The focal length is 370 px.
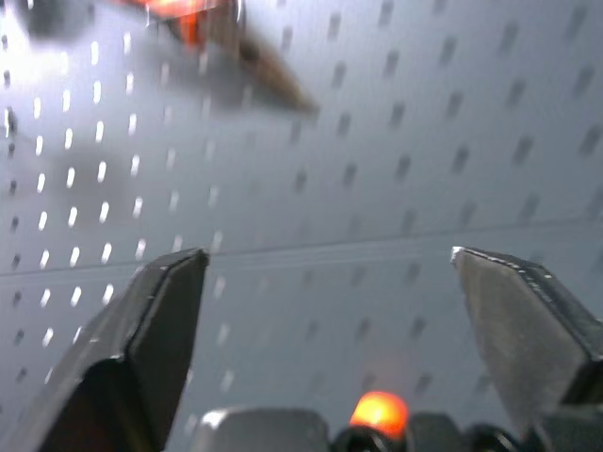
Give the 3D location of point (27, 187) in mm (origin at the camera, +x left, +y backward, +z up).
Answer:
(171, -232, 27)

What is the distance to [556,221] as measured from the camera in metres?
0.150

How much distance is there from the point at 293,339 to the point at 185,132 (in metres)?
0.123

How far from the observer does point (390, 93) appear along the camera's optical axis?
17.0 centimetres

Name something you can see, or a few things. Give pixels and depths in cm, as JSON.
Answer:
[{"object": "board", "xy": [378, 142], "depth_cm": 17.2}]

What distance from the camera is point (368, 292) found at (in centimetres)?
17.2

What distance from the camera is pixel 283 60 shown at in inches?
7.26

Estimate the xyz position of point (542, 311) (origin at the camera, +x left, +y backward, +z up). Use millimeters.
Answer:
(-46, -70, -15)

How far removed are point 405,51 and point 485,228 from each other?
0.088 m

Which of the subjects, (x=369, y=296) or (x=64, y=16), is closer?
(x=369, y=296)

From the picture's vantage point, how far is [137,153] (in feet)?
0.688

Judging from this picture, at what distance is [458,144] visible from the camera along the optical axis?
0.531 ft

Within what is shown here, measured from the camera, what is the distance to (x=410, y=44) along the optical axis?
0.551ft

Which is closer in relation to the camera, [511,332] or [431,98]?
[511,332]

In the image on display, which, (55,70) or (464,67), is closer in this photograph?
(464,67)

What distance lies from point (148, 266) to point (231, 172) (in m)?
0.116

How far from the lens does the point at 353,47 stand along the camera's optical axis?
17.4 centimetres

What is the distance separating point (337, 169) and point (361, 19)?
72mm
